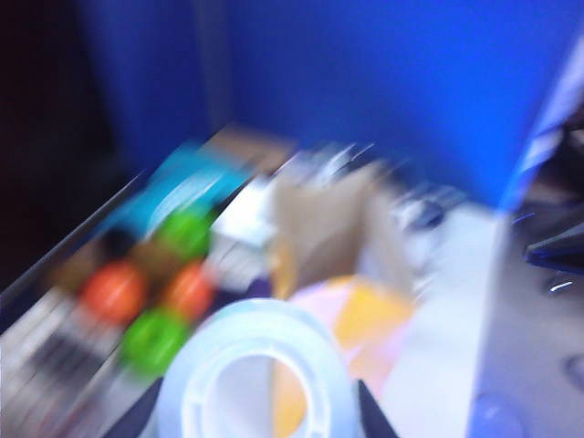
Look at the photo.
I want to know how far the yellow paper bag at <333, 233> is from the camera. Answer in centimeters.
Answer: Roughly 40.6 cm
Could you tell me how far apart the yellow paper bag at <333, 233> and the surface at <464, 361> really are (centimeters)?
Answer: Roughly 28.4 cm
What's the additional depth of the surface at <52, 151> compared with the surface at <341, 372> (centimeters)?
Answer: Roughly 32.1 cm
